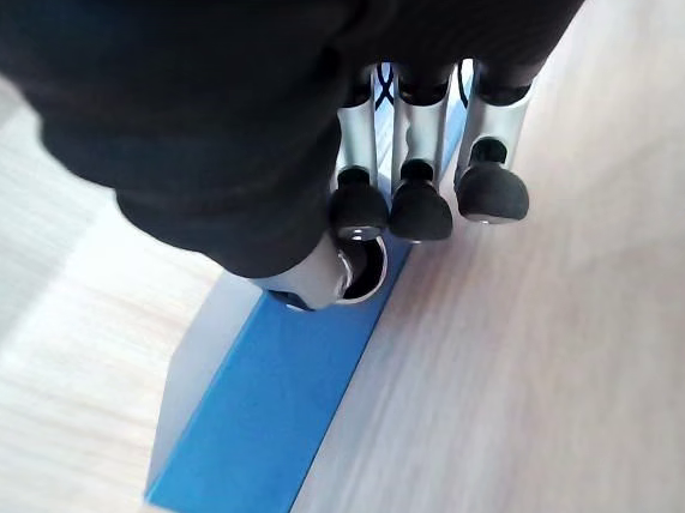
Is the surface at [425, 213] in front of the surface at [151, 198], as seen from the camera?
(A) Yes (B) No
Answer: B
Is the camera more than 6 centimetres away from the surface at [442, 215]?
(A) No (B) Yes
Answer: B
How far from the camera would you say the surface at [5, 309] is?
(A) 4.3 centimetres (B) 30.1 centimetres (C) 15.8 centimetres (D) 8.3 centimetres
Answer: B
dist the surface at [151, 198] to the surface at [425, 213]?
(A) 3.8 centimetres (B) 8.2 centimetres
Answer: B
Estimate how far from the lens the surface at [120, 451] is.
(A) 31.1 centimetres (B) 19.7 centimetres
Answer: A
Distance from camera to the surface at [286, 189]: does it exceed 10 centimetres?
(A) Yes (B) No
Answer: B
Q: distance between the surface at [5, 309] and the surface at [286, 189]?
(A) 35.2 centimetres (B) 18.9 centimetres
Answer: A
